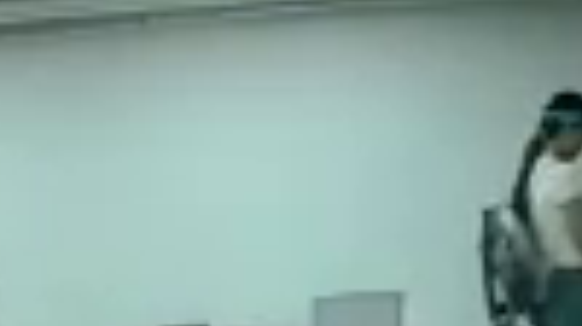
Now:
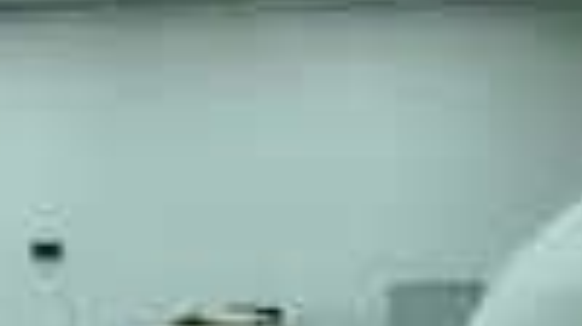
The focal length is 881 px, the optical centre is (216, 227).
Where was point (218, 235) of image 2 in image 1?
[144, 256]
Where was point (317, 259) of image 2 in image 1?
[242, 274]
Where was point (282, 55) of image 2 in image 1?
[193, 72]
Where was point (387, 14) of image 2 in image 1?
[295, 25]
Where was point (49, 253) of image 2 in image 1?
out of view
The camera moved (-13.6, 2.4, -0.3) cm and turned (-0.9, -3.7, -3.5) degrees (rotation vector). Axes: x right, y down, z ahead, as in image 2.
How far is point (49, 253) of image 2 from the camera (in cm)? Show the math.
Same point in image 1: out of view, so can't triangulate
Depth by eye: about 520.0 cm
